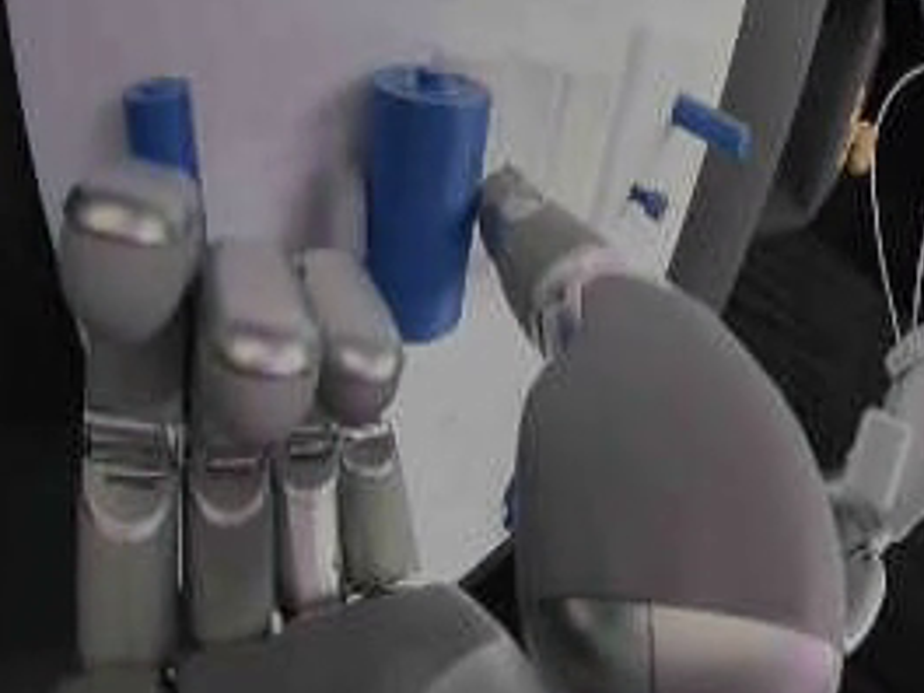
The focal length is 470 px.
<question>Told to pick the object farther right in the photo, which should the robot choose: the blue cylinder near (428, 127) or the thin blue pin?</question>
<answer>the thin blue pin</answer>
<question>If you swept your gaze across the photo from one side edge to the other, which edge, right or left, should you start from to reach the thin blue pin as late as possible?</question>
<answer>left</answer>
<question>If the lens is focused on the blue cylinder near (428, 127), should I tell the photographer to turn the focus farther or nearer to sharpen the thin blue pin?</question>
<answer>farther</answer>
